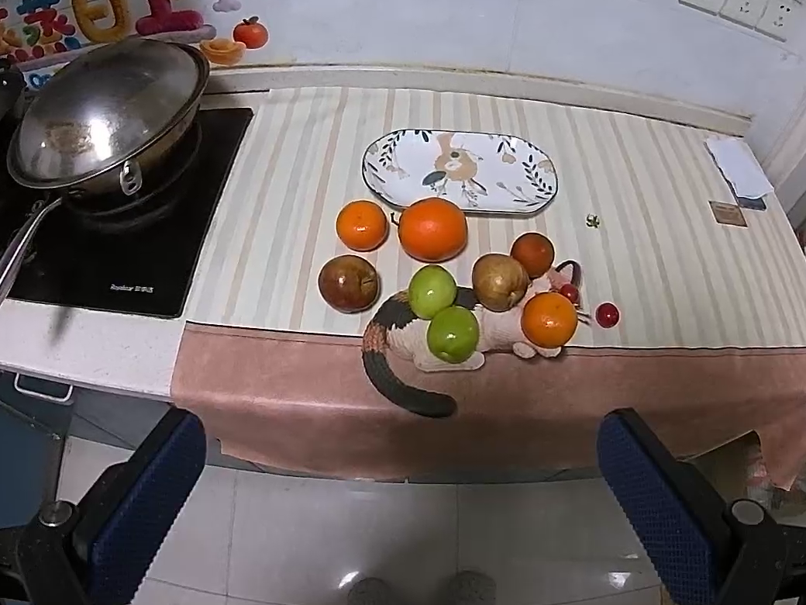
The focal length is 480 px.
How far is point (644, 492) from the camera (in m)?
0.085
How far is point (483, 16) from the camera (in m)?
0.683
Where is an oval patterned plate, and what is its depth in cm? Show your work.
Position in the image: (489, 174)
Edge pixels: (362, 164), (556, 177)
Size in pixels = √((556 − 362)² + (177 − 164)²) = 194 px
True size ≈ 28.3 cm
Depth = focal length × true size ÷ size in pixels = 480 × 28.3 ÷ 194 = 70.0 cm
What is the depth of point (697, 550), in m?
0.062
